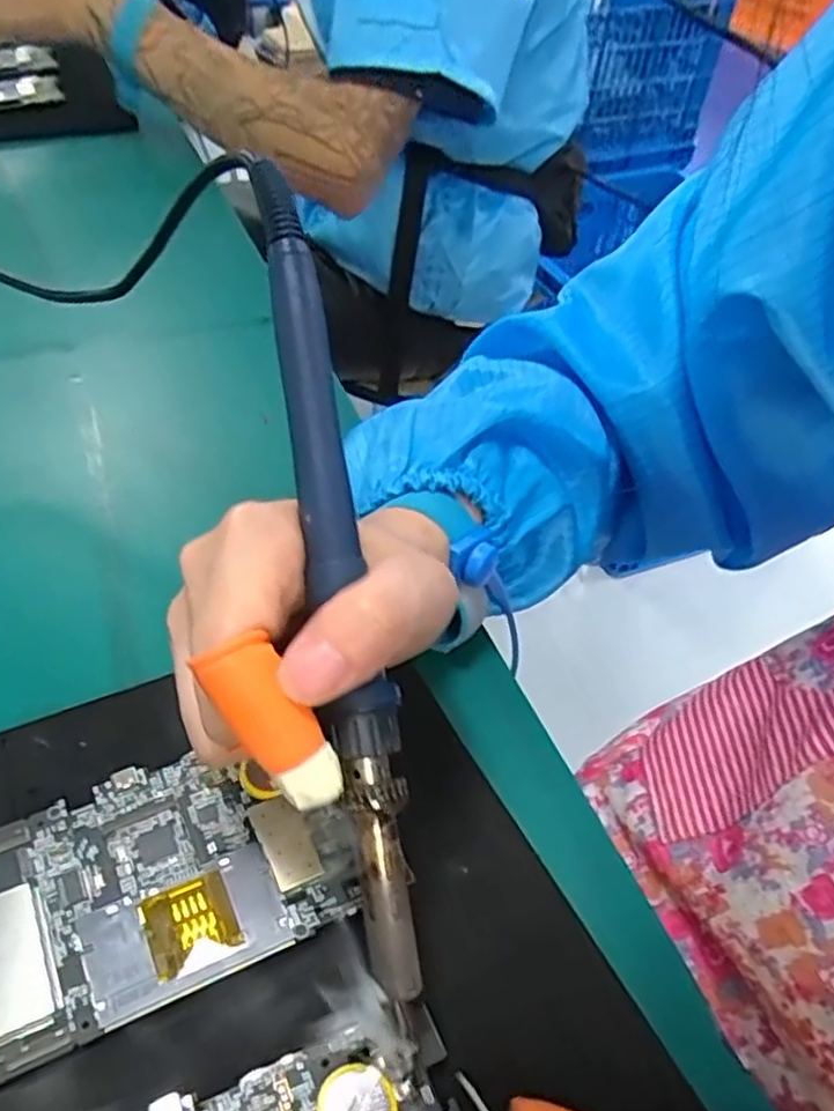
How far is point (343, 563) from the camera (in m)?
0.192
